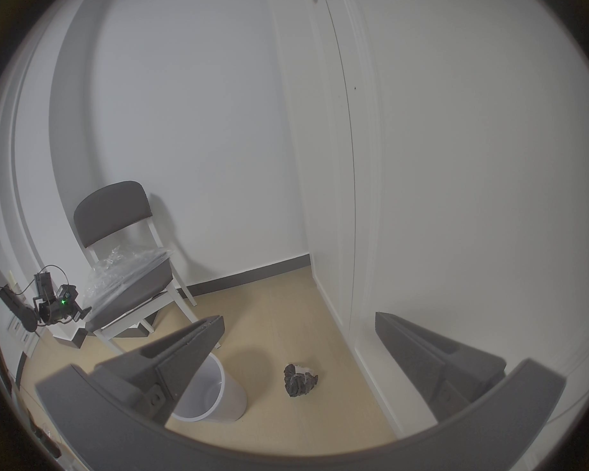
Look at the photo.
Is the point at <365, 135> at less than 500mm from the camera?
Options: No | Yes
Yes
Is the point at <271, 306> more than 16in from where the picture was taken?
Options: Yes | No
Yes
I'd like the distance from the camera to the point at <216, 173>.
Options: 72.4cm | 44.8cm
72.4cm
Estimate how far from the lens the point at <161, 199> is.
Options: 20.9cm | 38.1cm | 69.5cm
69.5cm
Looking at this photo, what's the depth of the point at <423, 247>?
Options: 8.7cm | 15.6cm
15.6cm
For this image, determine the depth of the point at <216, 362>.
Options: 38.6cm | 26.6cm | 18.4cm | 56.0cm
38.6cm
